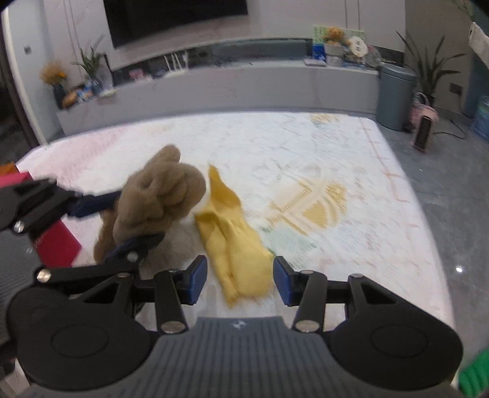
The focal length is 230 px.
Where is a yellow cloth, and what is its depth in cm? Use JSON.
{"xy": [241, 263], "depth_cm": 17.4}
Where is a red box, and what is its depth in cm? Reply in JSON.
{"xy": [56, 246], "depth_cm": 18.7}
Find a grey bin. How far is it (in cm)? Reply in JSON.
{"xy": [398, 80], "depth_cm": 90.6}
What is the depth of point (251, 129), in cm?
35.8
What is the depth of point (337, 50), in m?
1.127
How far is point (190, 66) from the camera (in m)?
1.478
